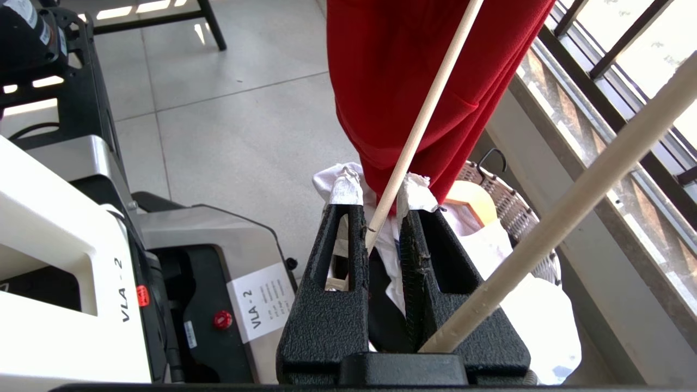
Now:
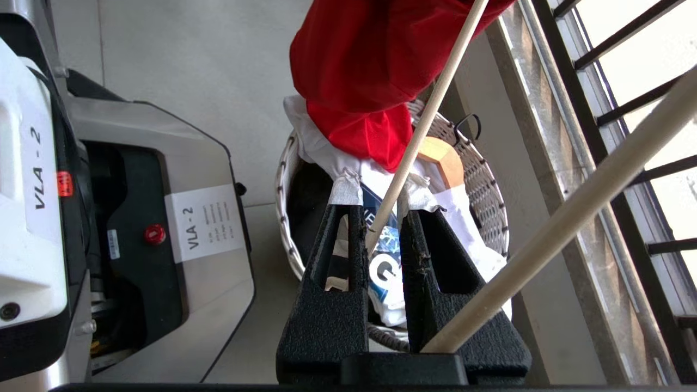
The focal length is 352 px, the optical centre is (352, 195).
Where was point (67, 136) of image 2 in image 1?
[141, 257]
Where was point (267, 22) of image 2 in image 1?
[294, 106]
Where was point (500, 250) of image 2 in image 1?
[552, 279]
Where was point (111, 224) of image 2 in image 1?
[187, 316]
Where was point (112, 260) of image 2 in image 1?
[191, 349]
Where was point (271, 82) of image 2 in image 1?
[306, 157]
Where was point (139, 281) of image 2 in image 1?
[214, 365]
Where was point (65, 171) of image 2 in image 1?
[142, 285]
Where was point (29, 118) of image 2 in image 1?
[112, 251]
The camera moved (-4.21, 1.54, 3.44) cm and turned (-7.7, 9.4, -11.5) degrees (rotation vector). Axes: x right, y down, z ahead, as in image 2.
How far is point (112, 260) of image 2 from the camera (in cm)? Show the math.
In image 1: (191, 349)
Lens distortion: small
With the camera's turn undone = (191, 349) rotated by (7.7, -9.4, 11.5) degrees = (99, 266)
Parallax in x = 99 − 112 = -13 px
Pixels from centre = 99 − 352 = -253 px
Depth = (focal length × move right − pixels from centre × move ahead) ÷ parallax = (352 × (-4.21) − (-253) × 3.44) ÷ (-13) = (-1481.92 − (-870.32)) ÷ (-13) = -611.6 ÷ (-13) = 47.0 cm
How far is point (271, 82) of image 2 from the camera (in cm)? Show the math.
In image 1: (306, 157)
Lens distortion: small
With the camera's turn undone = (306, 157) rotated by (7.7, -9.4, 11.5) degrees = (258, 91)
Parallax in x = 258 − 271 = -13 px
Pixels from centre = 258 − 352 = -94 px
Depth = (focal length × move right − pixels from centre × move ahead) ÷ parallax = (352 × (-4.21) − (-94) × 3.44) ÷ (-13) = (-1481.92 − (-323.36)) ÷ (-13) = -1158.56 ÷ (-13) = 89.1 cm
